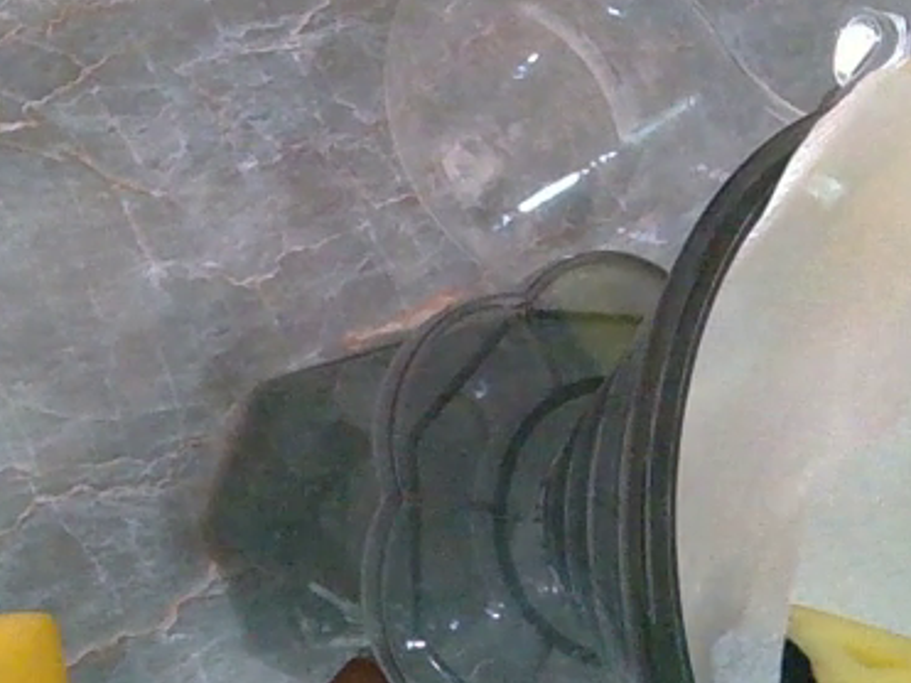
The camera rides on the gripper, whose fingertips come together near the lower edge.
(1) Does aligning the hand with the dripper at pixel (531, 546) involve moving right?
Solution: yep
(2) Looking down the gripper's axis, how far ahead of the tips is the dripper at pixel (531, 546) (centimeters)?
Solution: About 5.8 centimeters, forward only.
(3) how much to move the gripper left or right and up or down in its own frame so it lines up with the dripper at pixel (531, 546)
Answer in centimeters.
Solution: It's 2.3 centimeters to the right and 3.5 centimeters down.
